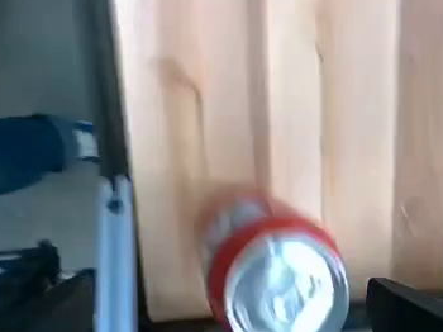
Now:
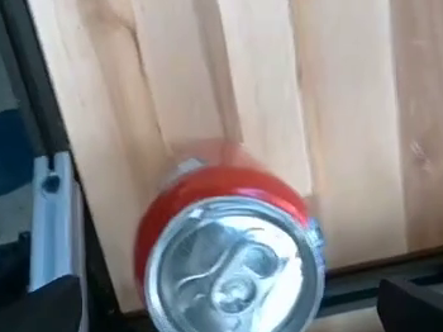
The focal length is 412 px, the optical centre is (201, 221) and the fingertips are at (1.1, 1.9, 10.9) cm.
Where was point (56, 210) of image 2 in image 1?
[119, 229]
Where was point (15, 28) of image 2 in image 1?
[103, 75]
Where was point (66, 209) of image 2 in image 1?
[128, 229]
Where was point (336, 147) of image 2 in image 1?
[343, 201]
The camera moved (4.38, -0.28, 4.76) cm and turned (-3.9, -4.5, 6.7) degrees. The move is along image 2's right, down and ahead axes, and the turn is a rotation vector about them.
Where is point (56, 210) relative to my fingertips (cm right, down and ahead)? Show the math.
Match in image 1: (119, 229)
Lens distortion: small
Corrected for the turn = (119, 229) rotated by (3.9, 4.5, -6.7) degrees = (152, 209)
Parallax in x = 152 - 56 = 96 px
Pixels from centre = 152 - 201 = -49 px
Depth = (focal length * move right - pixels from centre * move ahead) / parallax = (412 * 4.38 - (-49) * 4.76) / 96 = (1804.56 - (-233.24)) / 96 = 2037.8 / 96 = 21.2 cm
Right of the camera = (x - centre x) * depth / focal length = (56 - 201) * 21.2 / 412 = -7.5 cm
Down from the camera = (y - centre y) * depth / focal length = (210 - 221) * 21.2 / 412 = -0.6 cm
From the fingertips = (right, down, depth) - fingertips = (-7.5, -0.6, 21.2) - (1.1, 1.9, 10.9) = (-8.6, -2.5, 10.3) cm
Is that point where the fingertips would close? no
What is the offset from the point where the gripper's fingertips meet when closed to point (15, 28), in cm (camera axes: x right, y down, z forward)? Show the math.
Match in image 1: (103, 75)
Lens distortion: small
Corrected for the turn = (103, 75) rotated by (3.9, 4.5, -6.7) degrees = (116, 56)
Parallax in x = 116 - 15 = 101 px
Pixels from centre = 116 - 201 = -85 px
Depth = (focal length * move right - pixels from centre * move ahead) / parallax = (412 * 4.38 - (-85) * 4.76) / 101 = (1804.56 - (-404.6)) / 101 = 2209.16 / 101 = 21.9 cm
Right of the camera ~ -10.0 cm
Down from the camera ~ -10.4 cm
From the fingertips = (right, down, depth) - fingertips = (-10.0, -10.4, 21.9) - (1.1, 1.9, 10.9) = (-11.1, -12.3, 11.0) cm
Is that point where the fingertips would close? no
